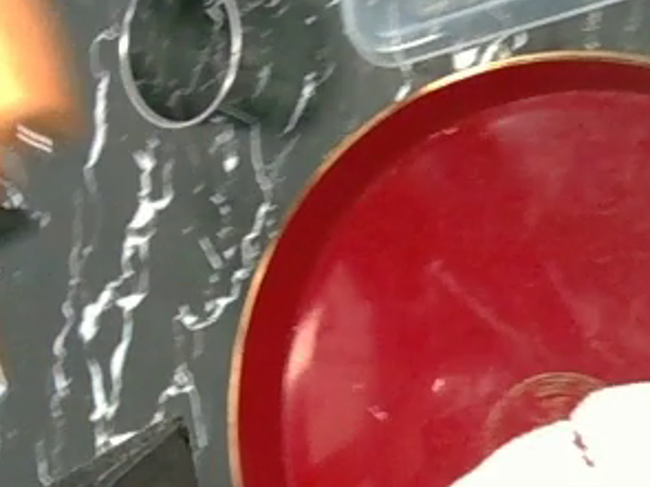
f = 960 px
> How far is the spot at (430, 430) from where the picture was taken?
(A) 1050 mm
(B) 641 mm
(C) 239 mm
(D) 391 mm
D
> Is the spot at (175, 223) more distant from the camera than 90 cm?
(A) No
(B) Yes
A
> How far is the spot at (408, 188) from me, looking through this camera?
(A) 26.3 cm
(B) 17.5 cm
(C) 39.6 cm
C
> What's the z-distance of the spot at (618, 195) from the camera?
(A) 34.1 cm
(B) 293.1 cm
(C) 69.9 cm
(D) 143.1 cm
A
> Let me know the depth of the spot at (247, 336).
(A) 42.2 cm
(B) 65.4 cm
A
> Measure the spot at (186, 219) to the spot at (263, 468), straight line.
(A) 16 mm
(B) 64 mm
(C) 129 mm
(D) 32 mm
C
